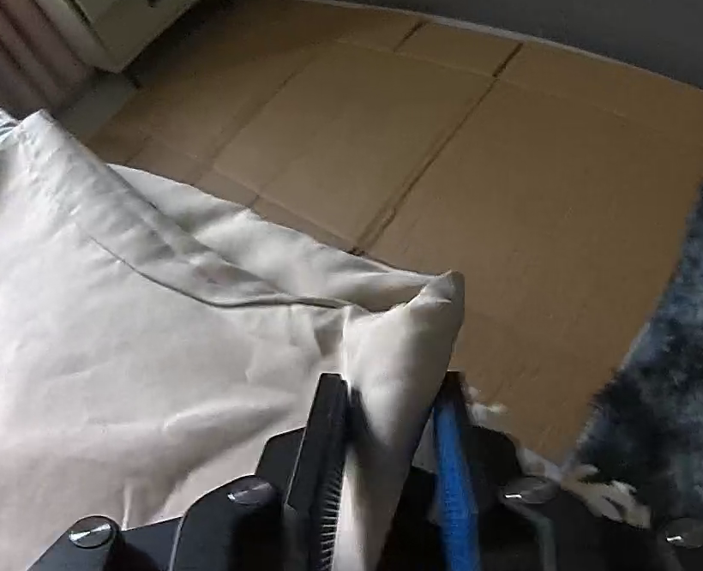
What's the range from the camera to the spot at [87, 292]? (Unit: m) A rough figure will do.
0.19 m

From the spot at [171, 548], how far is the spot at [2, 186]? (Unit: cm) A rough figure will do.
27 cm

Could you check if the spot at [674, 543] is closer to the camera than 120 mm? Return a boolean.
true

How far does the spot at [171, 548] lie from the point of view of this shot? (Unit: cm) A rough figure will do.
7 cm

